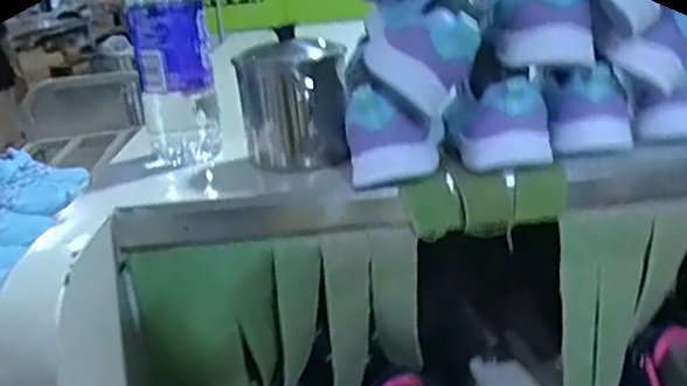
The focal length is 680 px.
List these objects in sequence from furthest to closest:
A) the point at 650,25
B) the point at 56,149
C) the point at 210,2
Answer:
1. the point at 210,2
2. the point at 56,149
3. the point at 650,25

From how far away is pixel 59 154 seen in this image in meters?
1.258

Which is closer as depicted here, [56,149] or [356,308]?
[356,308]

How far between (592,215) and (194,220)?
0.932 ft

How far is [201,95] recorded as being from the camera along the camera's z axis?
0.568 metres

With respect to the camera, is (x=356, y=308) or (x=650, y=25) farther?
(x=356, y=308)

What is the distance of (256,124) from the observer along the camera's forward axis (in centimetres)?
54.4

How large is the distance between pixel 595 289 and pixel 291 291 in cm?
23.1

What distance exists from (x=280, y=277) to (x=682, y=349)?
330 millimetres

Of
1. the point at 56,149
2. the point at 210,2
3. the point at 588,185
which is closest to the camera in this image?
the point at 588,185

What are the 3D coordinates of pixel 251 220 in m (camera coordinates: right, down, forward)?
(-0.070, 0.021, 0.522)

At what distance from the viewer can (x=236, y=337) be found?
535 mm

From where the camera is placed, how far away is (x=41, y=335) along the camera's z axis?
396mm

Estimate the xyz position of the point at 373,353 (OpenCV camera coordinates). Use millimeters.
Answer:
(25, 133, 566)

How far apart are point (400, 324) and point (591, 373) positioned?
0.158 m

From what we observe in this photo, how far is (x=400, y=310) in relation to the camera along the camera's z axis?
1.786 ft

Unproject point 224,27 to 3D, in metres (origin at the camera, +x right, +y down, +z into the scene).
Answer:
(-0.312, -0.435, 1.800)

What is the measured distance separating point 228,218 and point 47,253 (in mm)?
128

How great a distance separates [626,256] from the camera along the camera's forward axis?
0.517 m

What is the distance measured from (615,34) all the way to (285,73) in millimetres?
235

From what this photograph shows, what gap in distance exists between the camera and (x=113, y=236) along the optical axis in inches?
18.81

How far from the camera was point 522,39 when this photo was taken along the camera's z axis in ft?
1.453

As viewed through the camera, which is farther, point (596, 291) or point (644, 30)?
point (596, 291)
